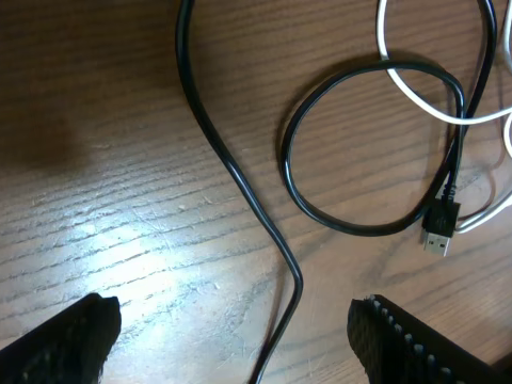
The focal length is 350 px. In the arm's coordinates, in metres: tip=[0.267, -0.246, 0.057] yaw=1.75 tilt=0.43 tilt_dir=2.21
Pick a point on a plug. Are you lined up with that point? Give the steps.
Plug: at (443, 212)
Going straight down, the gripper lands at: (177, 230)
Offset right in the image ≈ 0.162 m
Offset up in the image ≈ -0.009 m, after correcting for the viewing angle (in raw pixels, the point is above the landing spot)
Image right, in the arm's axes = (cos(yaw), sin(yaw)) = (cos(1.75), sin(1.75)) = (-0.178, 0.984)
Image up, in the arm's axes = (-sin(yaw), cos(yaw)) = (-0.984, -0.178)
Move = offset right · image right + offset up · image up = 0.162 · (-0.178, 0.984) + (-0.009) · (-0.984, -0.178) = (-0.020, 0.161) m
Target = tip + move = (0.267, -0.246) + (-0.020, 0.161) = (0.247, -0.085) m
Distance to move = √((-0.020)² + 0.161²) = 0.162 m
Lined up (within 0.02 m)? 0.162 ≥ 0.02, so no
